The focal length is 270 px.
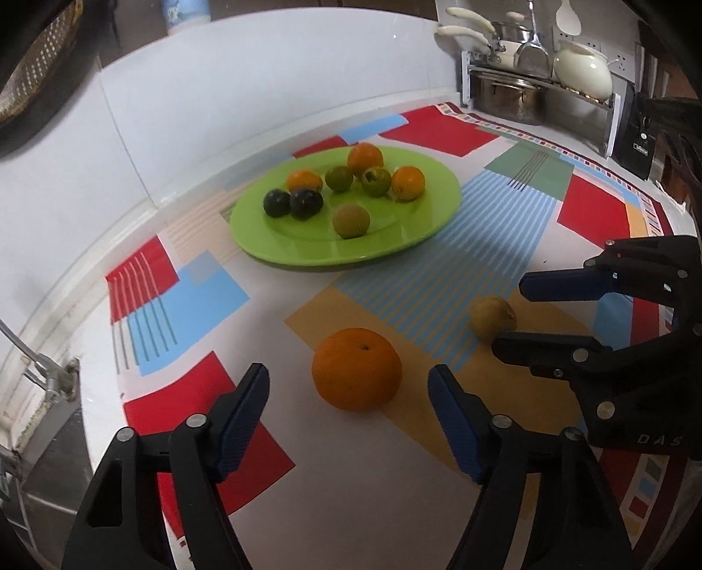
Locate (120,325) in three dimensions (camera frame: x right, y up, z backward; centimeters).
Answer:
(-20.5, -2.5, -17.8)

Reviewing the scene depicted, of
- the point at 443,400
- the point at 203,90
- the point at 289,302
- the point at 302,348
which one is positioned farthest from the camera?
the point at 203,90

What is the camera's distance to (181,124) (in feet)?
0.722

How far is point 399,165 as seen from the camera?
26.8cm

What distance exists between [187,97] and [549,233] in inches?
15.93

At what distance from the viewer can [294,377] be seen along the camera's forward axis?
0.471 feet

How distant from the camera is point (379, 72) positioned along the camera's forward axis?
350mm

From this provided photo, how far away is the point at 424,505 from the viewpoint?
3.57 inches

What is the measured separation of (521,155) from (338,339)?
1.298ft

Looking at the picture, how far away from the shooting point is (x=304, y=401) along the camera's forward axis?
0.133 meters

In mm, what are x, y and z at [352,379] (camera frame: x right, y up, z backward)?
(2, -33, -106)

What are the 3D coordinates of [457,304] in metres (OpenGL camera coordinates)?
(0.068, -0.004, -0.159)

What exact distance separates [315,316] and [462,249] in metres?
0.119

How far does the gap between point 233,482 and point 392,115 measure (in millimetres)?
541

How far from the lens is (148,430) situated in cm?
11.7

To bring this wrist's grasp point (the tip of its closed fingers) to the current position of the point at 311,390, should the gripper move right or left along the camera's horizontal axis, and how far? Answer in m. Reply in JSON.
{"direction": "left", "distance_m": 0.019}

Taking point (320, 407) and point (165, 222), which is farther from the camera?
point (165, 222)

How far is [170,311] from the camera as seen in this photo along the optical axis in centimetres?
19.2

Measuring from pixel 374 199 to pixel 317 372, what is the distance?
0.183m

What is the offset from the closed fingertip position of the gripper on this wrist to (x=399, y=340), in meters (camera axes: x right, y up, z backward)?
(0.029, 0.011, -0.018)

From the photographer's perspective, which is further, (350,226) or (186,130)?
(186,130)

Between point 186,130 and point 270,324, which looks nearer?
point 270,324

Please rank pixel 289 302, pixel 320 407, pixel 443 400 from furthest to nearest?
pixel 289 302, pixel 320 407, pixel 443 400

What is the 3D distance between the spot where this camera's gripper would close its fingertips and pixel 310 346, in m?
0.033

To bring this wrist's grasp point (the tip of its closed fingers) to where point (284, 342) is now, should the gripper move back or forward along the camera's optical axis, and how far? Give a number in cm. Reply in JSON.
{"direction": "forward", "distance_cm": 2.9}

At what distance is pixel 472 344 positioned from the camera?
0.139m

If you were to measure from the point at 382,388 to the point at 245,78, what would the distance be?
1.200ft
